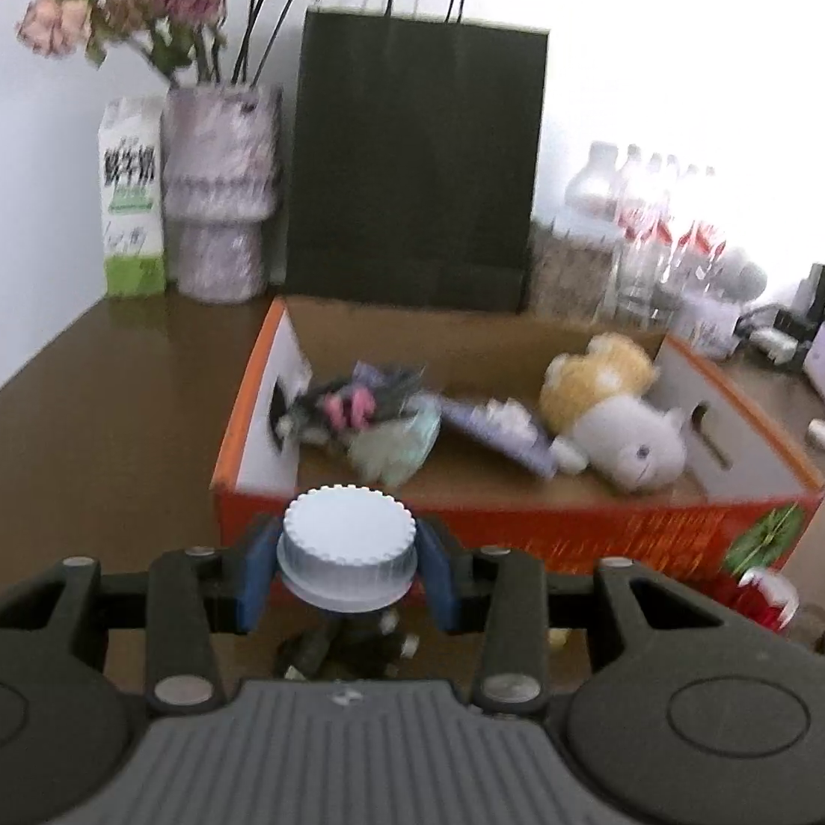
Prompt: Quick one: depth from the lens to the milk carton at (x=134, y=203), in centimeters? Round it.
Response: Around 58 centimeters.

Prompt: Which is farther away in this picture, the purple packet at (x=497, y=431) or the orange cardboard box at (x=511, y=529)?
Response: The purple packet, I'd say.

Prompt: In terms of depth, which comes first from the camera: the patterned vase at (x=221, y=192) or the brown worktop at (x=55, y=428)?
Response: Going with the brown worktop.

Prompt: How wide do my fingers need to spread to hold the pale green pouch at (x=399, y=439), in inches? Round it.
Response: 2 inches, roughly.

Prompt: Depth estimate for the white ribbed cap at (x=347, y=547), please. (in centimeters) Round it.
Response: Around 13 centimeters.

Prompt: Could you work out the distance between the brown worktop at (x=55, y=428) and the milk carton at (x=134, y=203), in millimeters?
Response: It comes to 315 millimeters.

